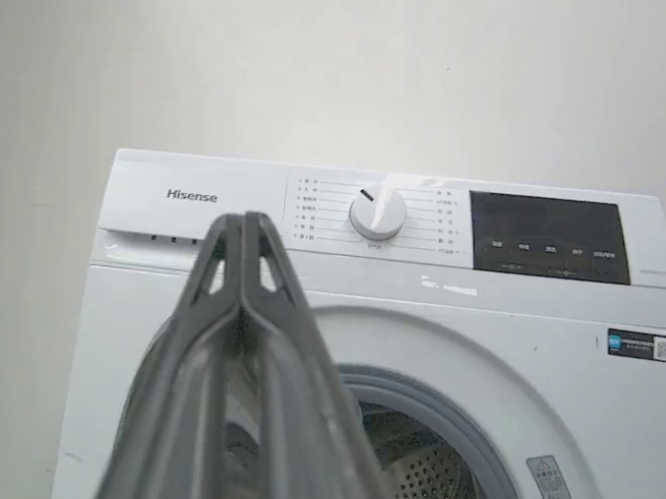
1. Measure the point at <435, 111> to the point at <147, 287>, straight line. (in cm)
80.9 cm
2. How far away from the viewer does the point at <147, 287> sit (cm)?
49.5 cm
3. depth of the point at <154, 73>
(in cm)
105.5 cm
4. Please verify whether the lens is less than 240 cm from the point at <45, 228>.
Yes
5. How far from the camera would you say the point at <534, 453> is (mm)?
537 mm
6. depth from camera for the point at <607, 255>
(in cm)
55.4 cm
